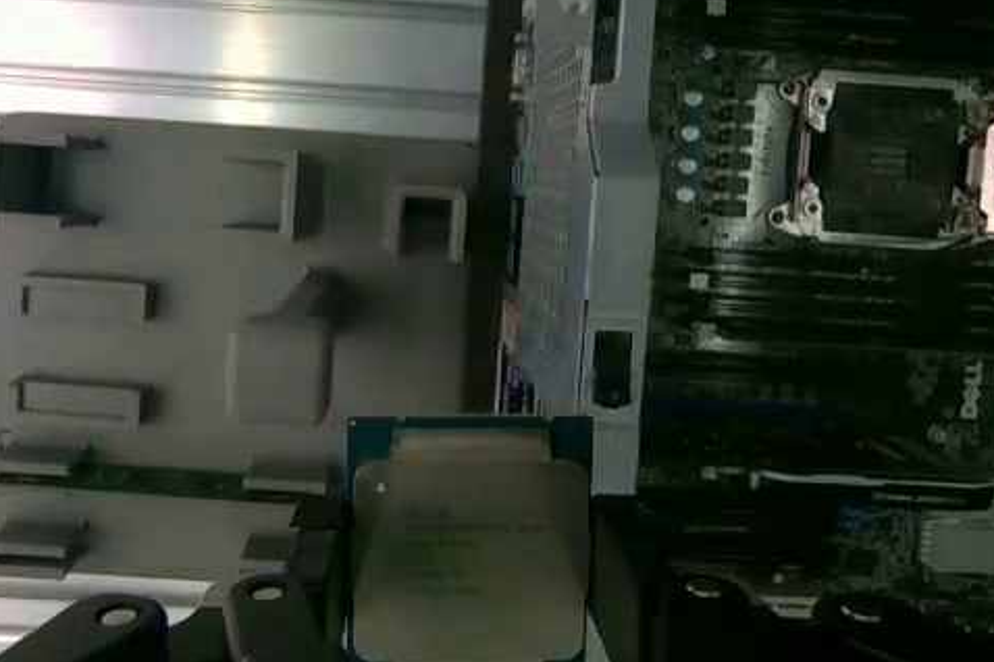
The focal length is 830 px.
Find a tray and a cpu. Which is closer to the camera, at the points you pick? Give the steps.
Tray: pixel (175, 327), depth: about 37.0 cm
Cpu: pixel (464, 554), depth: about 14.3 cm
Depths: 14.3 < 37.0
Closer to the camera: cpu
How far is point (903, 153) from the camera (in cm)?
36.0
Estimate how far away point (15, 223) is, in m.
0.331
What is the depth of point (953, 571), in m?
0.369
